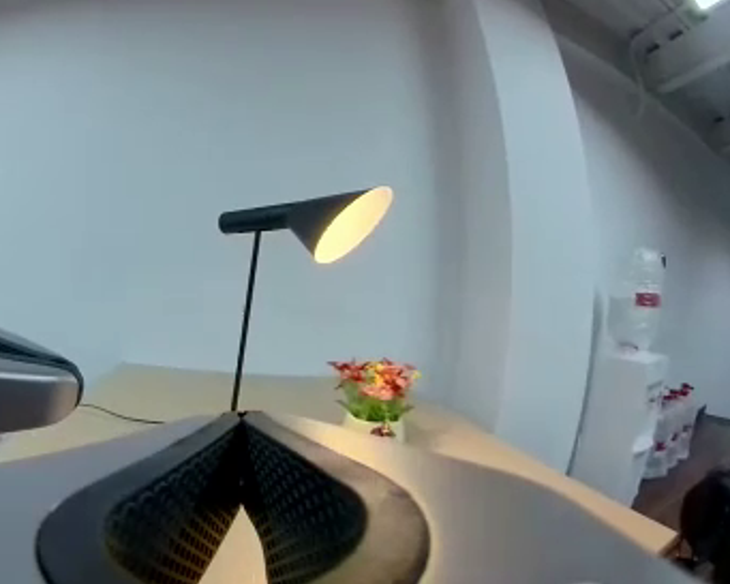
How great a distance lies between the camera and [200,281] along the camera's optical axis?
0.963 meters

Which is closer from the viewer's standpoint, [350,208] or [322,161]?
[350,208]

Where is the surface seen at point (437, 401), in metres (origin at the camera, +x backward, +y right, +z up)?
(-1.315, 0.295, -0.422)

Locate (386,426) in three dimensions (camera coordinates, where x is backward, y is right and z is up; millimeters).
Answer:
(-576, 46, -234)

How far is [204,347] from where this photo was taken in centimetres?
96.9

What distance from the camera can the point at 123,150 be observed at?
33.26 inches

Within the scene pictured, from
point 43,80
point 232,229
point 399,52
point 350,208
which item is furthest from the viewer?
point 399,52

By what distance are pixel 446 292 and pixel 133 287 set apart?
3.780 ft

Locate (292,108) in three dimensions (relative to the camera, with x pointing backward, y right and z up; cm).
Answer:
(-108.8, -23.5, 69.2)

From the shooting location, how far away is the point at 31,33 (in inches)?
24.58

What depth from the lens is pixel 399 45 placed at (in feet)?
4.184

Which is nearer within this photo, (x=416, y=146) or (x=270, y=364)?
(x=270, y=364)

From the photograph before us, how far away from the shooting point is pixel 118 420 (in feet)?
1.658

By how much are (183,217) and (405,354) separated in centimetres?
94.2

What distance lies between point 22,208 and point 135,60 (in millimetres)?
748

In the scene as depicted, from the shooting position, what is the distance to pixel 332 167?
45.08 inches

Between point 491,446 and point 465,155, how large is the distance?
110.0 centimetres

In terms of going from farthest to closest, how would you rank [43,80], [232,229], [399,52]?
1. [399,52]
2. [43,80]
3. [232,229]

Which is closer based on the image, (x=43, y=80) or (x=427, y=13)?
(x=43, y=80)

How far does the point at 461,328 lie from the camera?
4.412 feet

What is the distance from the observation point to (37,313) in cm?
73.0

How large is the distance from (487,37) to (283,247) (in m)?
1.220

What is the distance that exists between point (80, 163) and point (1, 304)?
0.623 m
